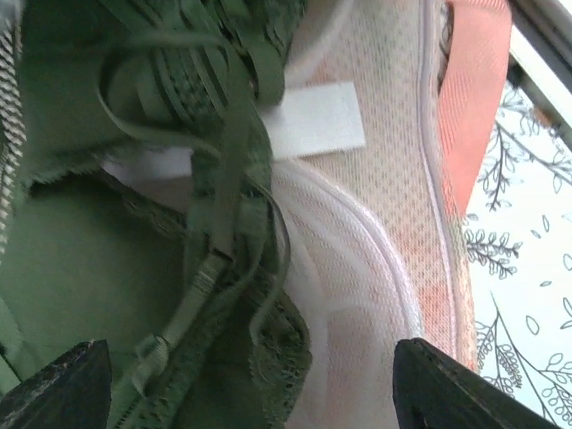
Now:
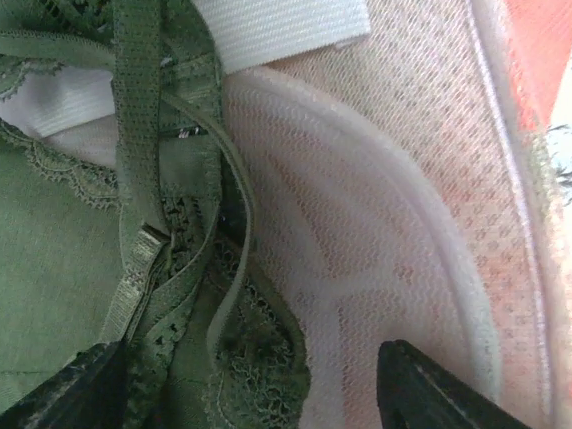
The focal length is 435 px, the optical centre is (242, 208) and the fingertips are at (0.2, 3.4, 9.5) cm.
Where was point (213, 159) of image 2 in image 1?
[263, 213]
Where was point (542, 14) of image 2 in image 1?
[463, 149]
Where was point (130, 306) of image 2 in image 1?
[198, 303]
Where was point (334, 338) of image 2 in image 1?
[324, 337]
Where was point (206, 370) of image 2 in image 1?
[249, 346]
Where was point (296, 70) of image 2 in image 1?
[317, 162]
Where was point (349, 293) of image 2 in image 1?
[338, 307]
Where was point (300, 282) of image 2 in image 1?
[304, 298]
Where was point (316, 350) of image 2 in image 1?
[311, 345]
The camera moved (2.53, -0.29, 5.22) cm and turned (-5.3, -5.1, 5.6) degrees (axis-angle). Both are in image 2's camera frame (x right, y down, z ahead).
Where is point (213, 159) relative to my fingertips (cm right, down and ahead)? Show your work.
Same point in image 1: (263, 213)
Lens distortion: small
With the camera's turn undone = (263, 213) rotated by (5.3, 5.1, -5.6) degrees = (301, 169)
Parallax in x = 301 − 213 = 88 px
Pixels from centre = 301 − 242 = 59 px
Depth = (focal length × move right − pixels from centre × move ahead) / parallax = (435 × 2.53 − 59 × 5.22) / 88 = (1100.55 − 307.98) / 88 = 792.57 / 88 = 9.0 cm
Right of the camera = (x − centre x) × depth / focal length = (213 − 242) × 9.0 / 435 = -0.6 cm
Down from the camera = (y − centre y) × depth / focal length = (159 − 208) × 9.0 / 435 = -1.0 cm
From the fingertips = (right, down, depth) − fingertips = (-0.6, -1.0, 9.0) − (0.2, 3.4, 9.5) = (-0.8, -4.4, -0.5) cm
Between the fingers? no
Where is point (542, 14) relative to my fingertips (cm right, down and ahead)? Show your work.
Same point in image 1: (463, 149)
Lens distortion: small
With the camera's turn undone = (463, 149) rotated by (5.3, 5.1, -5.6) degrees = (510, 78)
Parallax in y = 78 − 14 = 64 px
Pixels from centre = 78 − 208 = -130 px
Depth = (focal length × move down − pixels from centre × move ahead) / parallax = (435 × (-0.29) − (-130) × 5.22) / 64 = (-126.15 − (-678.6)) / 64 = 552.45 / 64 = 8.6 cm
Right of the camera = (x − centre x) × depth / focal length = (542 − 242) × 8.6 / 435 = 5.9 cm
Down from the camera = (y − centre y) × depth / focal length = (14 − 208) × 8.6 / 435 = -3.8 cm
From the fingertips = (right, down, depth) − fingertips = (5.9, -3.8, 8.6) − (0.2, 3.4, 9.5) = (5.7, -7.2, -0.9) cm
Between the fingers? no
